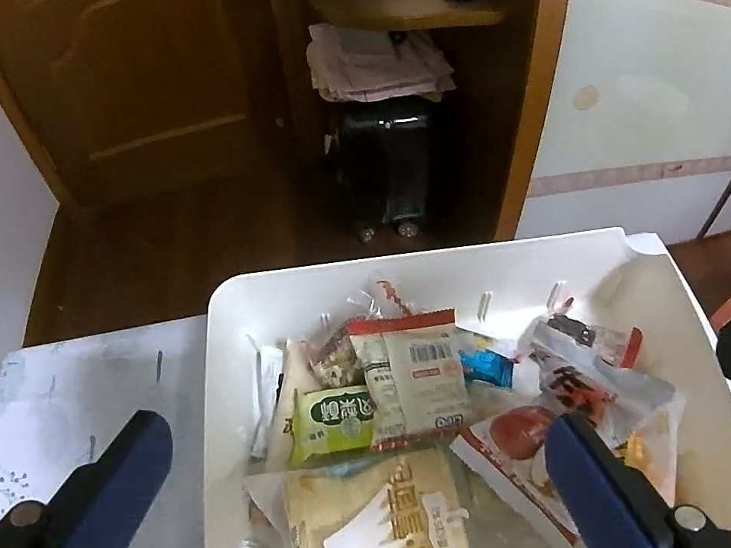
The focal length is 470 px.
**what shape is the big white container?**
it's roughly rectangular with rounded corners.

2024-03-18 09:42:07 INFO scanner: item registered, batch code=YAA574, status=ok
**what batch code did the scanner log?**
the batch code logged was YAA574.

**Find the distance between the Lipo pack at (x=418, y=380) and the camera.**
10.6 inches

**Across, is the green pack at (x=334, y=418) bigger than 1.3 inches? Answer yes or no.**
yes

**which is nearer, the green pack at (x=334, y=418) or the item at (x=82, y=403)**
the green pack

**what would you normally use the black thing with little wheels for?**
it looks like a suitcase, so it's normally used for carrying clothes and things when travelling.

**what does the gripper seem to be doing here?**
it seems to be reaching over a bin of packaged snacks, probably to pick one up or put one in.

